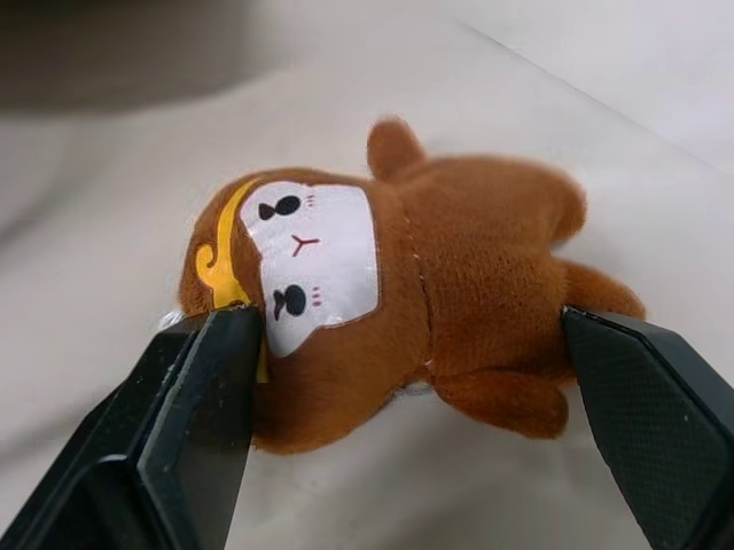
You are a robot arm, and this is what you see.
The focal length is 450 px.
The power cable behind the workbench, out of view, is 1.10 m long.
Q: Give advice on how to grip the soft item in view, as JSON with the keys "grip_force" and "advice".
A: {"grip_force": "gentle", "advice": "Close the jaws slowly and squeeze only enough to hold the soft body without straining the seams."}
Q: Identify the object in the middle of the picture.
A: It is a brown plush toy with a white face and a yellow band on its head.
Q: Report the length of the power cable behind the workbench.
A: The power cable behind the workbench is 1.10 m long.
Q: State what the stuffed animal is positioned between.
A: the two black gripper jaws
Q: If I'm looking through this camera, how far away is the brown plush toy seen at [435, 287]?
A: roughly 9.2 centimeters
